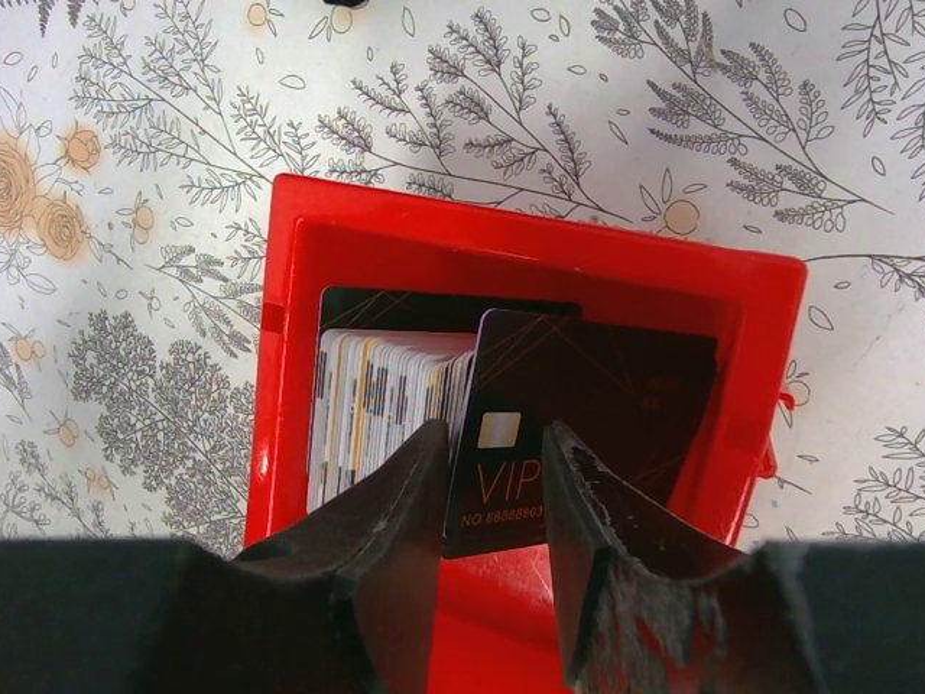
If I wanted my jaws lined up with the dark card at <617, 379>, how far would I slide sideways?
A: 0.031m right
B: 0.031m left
A
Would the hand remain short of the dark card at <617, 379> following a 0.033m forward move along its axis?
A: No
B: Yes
A
